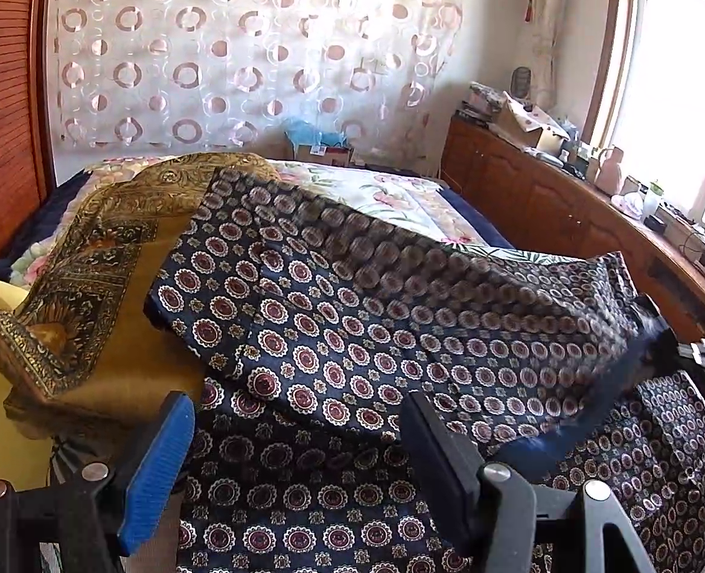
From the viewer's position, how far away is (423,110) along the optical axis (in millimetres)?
1976

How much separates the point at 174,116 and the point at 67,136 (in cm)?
61.4

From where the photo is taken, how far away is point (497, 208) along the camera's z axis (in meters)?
1.810

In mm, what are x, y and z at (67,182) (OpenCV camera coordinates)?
(-857, -340, 869)

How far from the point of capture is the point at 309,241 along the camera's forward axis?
0.815ft

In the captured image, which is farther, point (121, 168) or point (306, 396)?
point (121, 168)

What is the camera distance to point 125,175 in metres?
0.931

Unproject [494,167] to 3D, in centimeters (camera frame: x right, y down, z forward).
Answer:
(76.2, -62.5, 180.6)

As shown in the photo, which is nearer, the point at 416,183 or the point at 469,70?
the point at 416,183

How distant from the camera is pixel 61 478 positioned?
12.4 cm

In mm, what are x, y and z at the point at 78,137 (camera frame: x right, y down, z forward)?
(-1405, -828, 1459)

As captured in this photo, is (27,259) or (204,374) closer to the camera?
(204,374)

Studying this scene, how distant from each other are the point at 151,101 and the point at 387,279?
186.9cm

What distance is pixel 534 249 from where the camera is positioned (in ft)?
5.232

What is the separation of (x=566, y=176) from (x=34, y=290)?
1.746 meters

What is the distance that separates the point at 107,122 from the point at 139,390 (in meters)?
1.993

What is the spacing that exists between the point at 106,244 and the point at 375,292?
0.193 meters

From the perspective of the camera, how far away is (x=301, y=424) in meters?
0.157

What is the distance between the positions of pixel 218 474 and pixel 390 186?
51.74 inches

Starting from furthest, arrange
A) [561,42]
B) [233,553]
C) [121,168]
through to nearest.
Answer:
[561,42]
[121,168]
[233,553]

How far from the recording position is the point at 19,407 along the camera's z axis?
111 millimetres

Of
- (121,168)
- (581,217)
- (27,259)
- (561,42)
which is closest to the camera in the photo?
(27,259)

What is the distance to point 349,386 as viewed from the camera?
0.185 m
